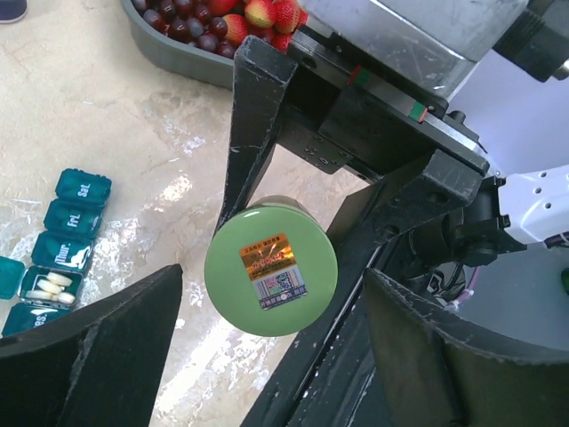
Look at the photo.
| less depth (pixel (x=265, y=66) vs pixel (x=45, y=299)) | pixel (x=265, y=66) |
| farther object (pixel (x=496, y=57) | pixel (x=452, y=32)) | pixel (x=496, y=57) |
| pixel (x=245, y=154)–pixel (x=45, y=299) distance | 228 mm |
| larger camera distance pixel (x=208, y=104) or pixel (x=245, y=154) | pixel (x=208, y=104) |
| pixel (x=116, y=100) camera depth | 359 mm |
